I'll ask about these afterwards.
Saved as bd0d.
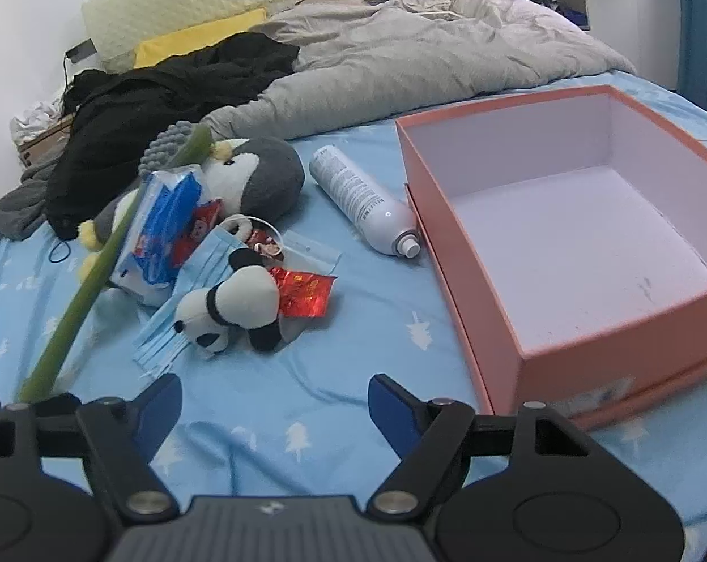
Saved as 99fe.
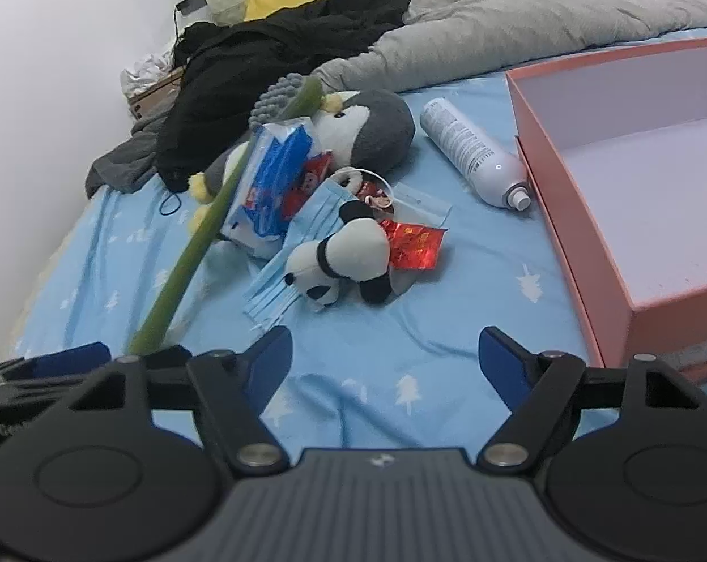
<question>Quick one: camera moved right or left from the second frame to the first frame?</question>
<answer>right</answer>
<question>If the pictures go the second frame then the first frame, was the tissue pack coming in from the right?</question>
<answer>yes</answer>
